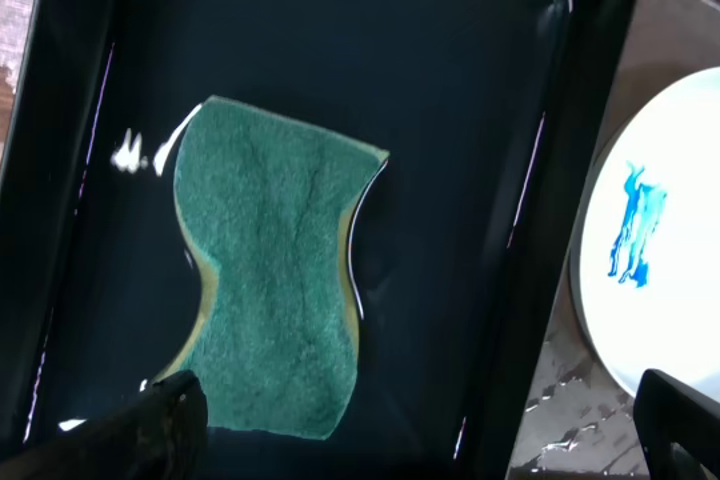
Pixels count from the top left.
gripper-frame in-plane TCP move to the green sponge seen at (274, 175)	5 cm to the left, 3 cm up
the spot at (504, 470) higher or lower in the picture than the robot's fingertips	lower
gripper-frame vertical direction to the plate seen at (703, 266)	down
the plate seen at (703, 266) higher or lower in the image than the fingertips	higher
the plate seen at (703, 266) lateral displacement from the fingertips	17 cm to the right
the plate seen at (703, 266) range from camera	25 cm
